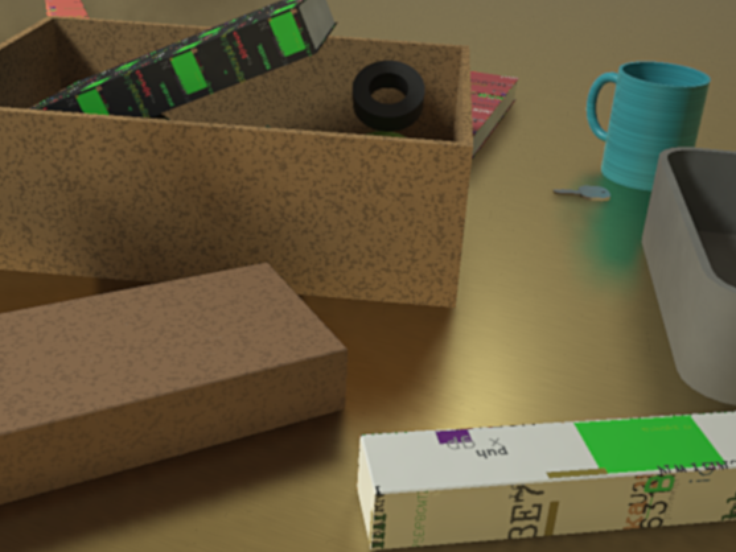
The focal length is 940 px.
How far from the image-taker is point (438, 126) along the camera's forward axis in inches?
34.00

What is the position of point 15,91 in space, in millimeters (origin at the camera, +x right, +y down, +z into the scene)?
(-292, -153, 781)

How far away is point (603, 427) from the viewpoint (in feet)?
1.588

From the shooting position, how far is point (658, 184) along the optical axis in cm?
72.9

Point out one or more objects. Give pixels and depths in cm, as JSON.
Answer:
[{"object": "key", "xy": [587, 193], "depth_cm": 85.1}, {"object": "mug", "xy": [648, 118], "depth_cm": 84.4}, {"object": "book", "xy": [204, 61], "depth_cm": 64.1}, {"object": "box", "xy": [568, 478], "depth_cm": 44.7}]

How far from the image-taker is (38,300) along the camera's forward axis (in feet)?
2.106

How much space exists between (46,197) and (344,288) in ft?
0.703

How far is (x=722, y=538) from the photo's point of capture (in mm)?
467

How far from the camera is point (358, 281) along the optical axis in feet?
2.158

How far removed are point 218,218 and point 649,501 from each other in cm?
33.9

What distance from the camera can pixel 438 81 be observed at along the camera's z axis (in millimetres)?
844

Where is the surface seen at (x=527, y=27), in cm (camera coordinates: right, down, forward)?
(24.4, -38.0, 143.4)

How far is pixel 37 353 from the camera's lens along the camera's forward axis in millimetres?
509
